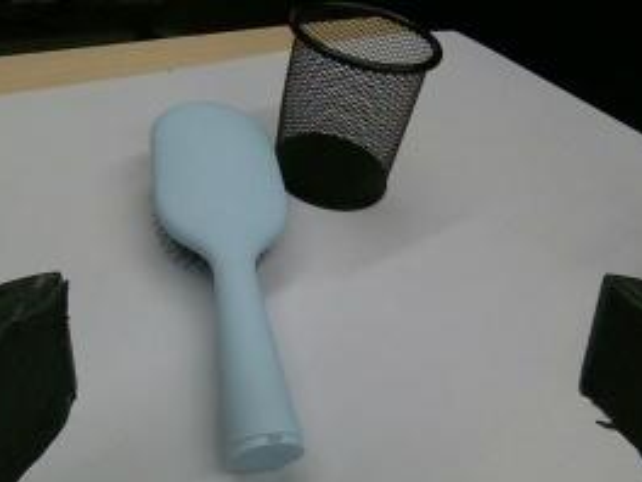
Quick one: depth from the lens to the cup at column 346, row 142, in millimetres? Somewhere near 311mm.
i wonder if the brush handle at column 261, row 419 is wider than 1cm Yes
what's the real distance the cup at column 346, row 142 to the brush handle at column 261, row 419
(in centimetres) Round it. Roughly 18cm.
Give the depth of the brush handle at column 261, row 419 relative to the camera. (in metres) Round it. Approximately 0.20m.
